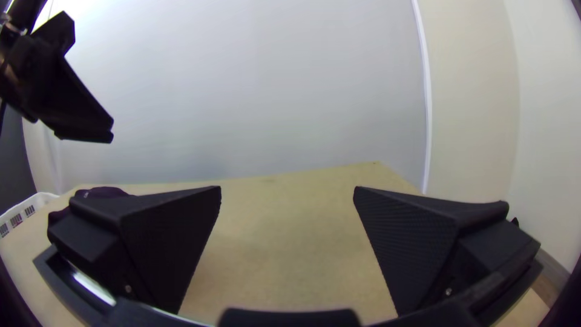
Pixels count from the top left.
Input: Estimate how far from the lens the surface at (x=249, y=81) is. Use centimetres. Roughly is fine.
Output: 60 centimetres
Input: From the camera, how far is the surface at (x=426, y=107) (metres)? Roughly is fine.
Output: 0.64 metres
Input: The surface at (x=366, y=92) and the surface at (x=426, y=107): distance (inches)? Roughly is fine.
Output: 10 inches
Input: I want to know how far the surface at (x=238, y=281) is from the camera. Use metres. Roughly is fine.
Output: 0.21 metres
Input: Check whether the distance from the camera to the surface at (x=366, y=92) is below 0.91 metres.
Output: Yes
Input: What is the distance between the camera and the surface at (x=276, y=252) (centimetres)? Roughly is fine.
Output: 26 centimetres
